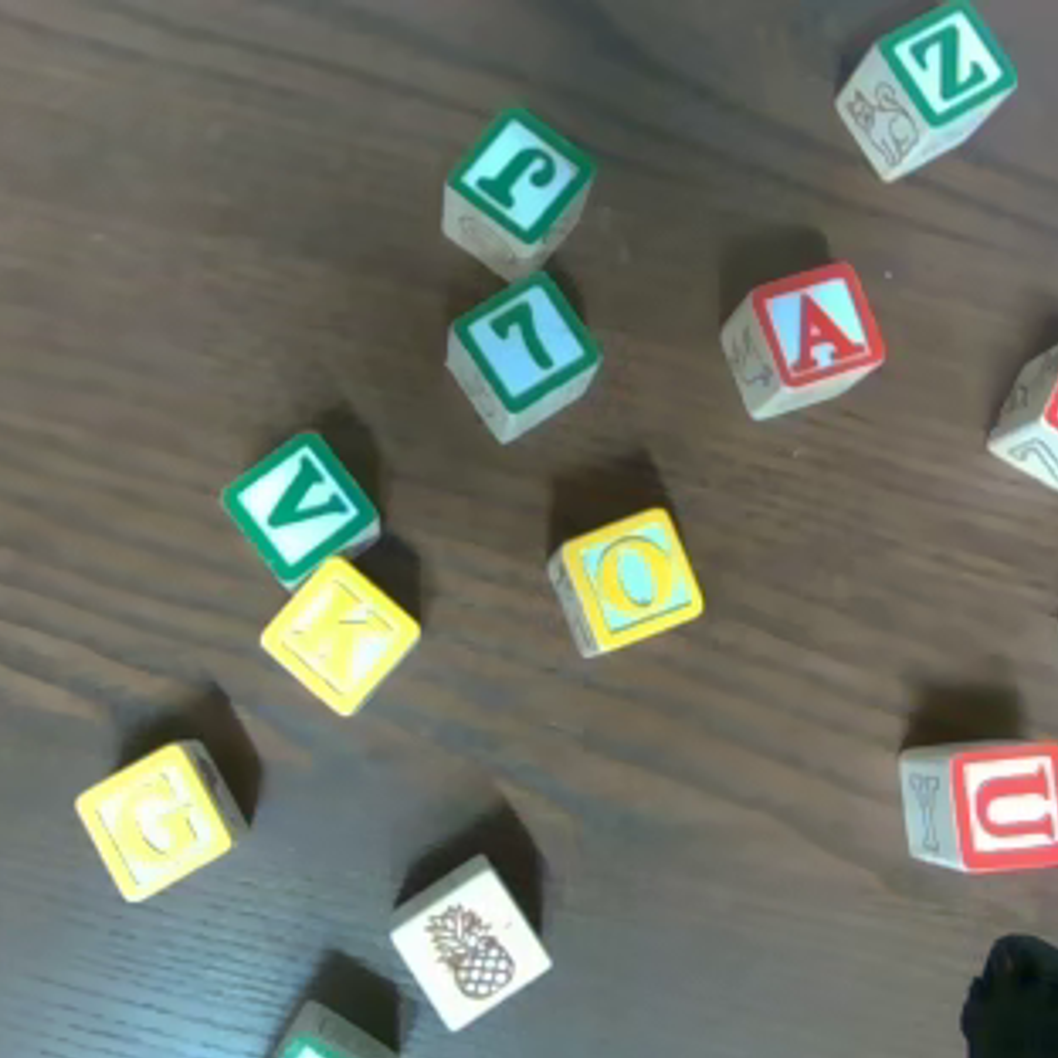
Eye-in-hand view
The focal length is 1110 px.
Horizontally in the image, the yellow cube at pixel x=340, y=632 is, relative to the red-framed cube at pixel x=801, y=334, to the left.
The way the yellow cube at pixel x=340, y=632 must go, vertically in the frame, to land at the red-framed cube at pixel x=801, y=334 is up.
